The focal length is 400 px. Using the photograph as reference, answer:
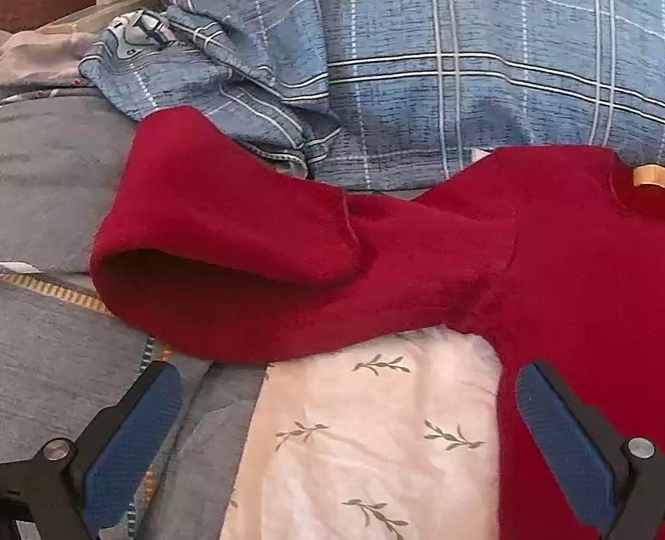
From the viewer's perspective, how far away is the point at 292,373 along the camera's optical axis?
0.19m

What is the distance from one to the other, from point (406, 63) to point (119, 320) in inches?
11.12

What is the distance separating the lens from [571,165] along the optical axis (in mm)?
275

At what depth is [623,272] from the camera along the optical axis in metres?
0.19

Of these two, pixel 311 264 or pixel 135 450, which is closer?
pixel 135 450

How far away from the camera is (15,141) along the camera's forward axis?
0.17 meters

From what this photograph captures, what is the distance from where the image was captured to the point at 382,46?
294 mm

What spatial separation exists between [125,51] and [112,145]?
0.361 ft

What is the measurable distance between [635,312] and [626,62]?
0.24m

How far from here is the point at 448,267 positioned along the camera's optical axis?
20.1 cm

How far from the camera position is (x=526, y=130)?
286mm

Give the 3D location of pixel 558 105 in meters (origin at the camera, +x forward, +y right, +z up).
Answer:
(0.274, 0.190, 0.137)

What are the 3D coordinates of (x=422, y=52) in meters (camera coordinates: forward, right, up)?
(0.286, 0.073, 0.179)

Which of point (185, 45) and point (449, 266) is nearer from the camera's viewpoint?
point (449, 266)

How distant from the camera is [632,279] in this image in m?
0.18

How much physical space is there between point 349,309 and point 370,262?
39 millimetres

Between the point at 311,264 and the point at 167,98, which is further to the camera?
the point at 167,98
